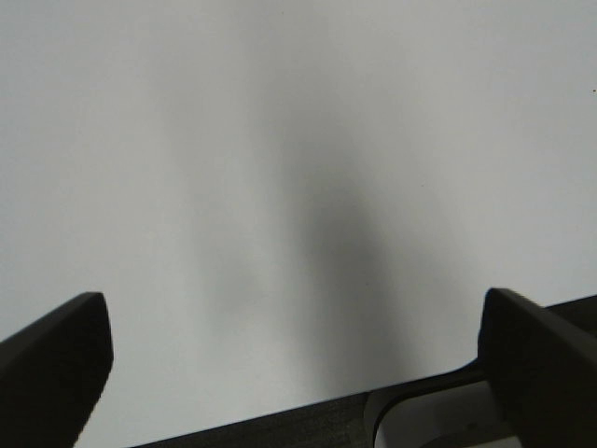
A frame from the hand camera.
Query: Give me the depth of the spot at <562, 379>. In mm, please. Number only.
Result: 90
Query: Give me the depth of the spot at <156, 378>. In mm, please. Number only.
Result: 285
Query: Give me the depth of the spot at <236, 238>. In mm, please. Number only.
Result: 296
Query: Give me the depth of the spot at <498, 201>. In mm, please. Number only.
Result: 299
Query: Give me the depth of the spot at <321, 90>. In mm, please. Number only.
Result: 308
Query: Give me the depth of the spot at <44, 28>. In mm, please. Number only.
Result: 313
